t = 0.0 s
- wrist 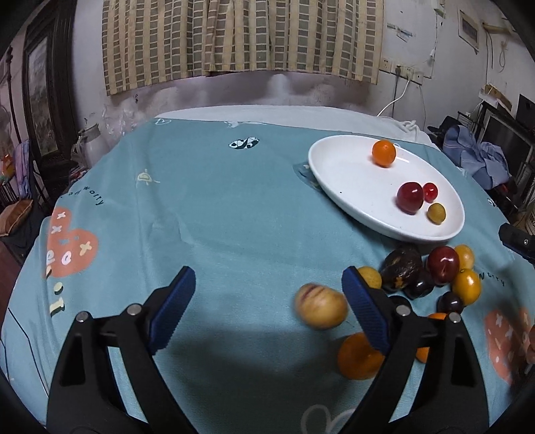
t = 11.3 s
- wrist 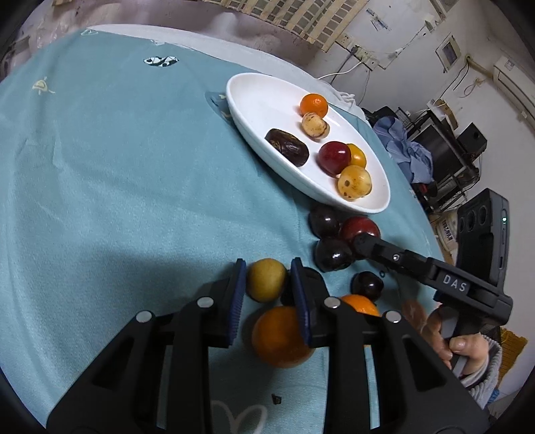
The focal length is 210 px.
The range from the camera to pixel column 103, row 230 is 9.3 cm.
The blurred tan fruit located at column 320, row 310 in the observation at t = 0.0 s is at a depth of 12.3 cm.
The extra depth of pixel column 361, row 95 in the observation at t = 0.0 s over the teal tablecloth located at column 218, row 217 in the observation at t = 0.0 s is 70.1 cm.
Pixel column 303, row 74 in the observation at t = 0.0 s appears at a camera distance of 87.0 cm.
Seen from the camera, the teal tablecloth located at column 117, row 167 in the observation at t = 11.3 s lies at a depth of 11.7 cm.
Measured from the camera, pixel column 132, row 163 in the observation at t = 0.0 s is 28.7 cm away.
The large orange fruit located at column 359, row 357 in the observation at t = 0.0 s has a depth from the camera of 9.4 cm.
